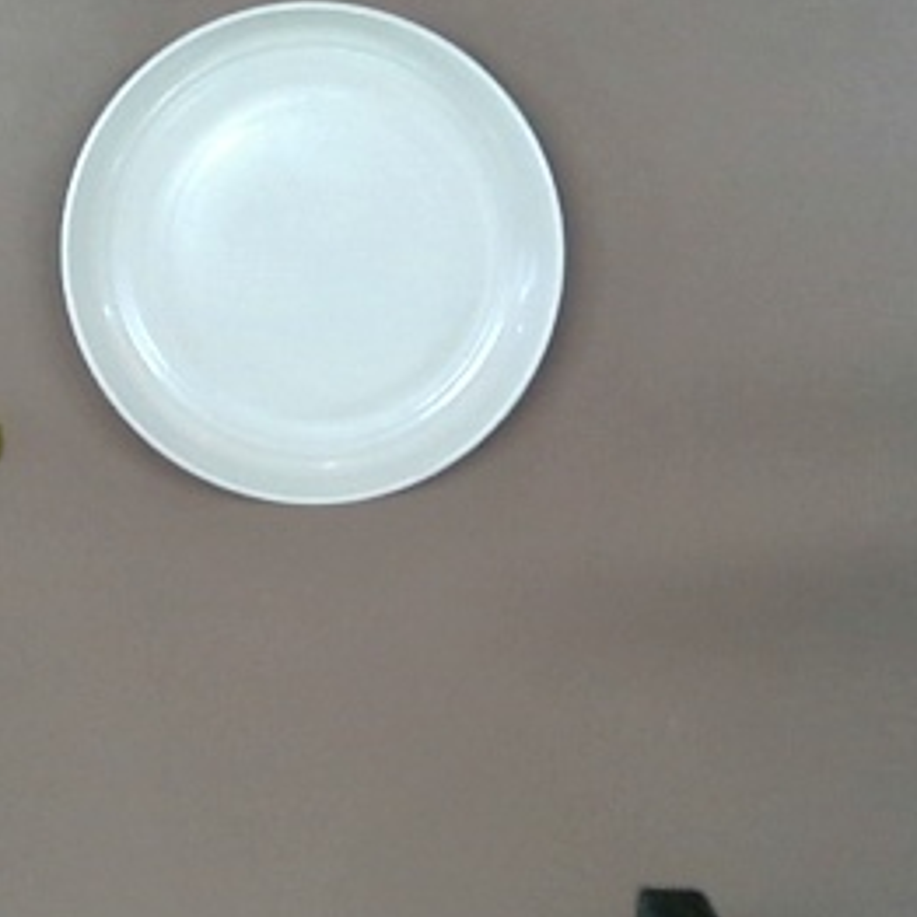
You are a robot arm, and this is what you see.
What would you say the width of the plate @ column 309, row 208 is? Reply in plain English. 20 centimeters, roughly.
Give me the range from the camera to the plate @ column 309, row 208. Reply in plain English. It's 55 centimeters away.
